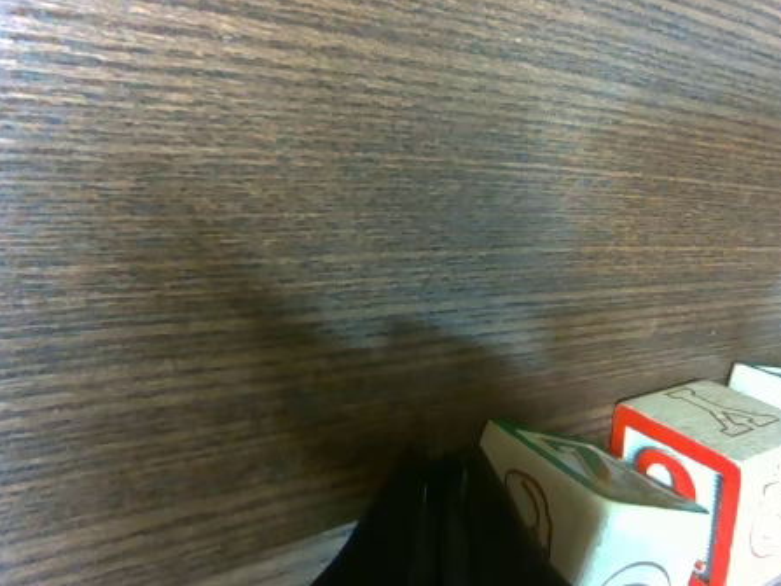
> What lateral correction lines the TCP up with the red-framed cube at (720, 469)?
right 50 mm
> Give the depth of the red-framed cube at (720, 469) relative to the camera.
100 mm
